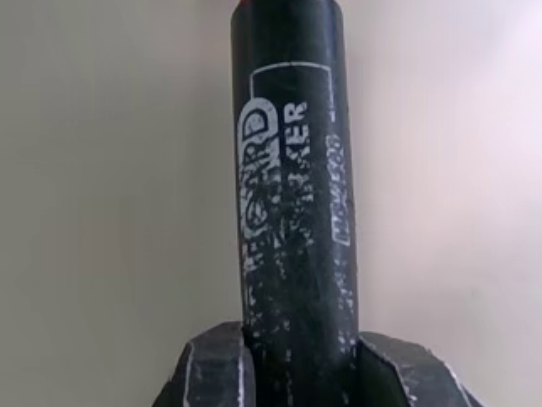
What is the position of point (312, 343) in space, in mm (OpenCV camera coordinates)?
(5, 18, 85)

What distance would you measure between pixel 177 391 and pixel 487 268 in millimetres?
69

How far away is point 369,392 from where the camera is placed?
8.2cm

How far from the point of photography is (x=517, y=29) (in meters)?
0.142

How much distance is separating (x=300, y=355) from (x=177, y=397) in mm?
19

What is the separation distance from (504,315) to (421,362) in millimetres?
45

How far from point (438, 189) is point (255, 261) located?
47mm

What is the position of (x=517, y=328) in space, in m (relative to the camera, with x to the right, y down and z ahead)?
(0.043, 0.022, 0.116)

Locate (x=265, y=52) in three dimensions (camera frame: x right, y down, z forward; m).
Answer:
(-0.001, -0.022, 0.100)

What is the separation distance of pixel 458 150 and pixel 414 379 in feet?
0.210

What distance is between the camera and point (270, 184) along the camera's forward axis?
94mm

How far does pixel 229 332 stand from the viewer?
0.296 feet

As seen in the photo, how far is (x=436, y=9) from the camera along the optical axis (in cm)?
13.9

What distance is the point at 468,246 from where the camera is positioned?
12.1 centimetres

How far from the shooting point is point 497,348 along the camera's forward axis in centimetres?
11.4

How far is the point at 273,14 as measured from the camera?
0.333ft

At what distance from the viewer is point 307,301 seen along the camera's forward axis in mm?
87
